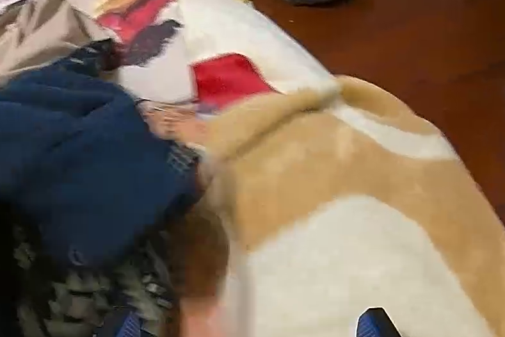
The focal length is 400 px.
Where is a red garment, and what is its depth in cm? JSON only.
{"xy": [226, 78], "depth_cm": 32.9}
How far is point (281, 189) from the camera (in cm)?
19.6
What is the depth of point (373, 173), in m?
0.197
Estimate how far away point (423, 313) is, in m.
0.152
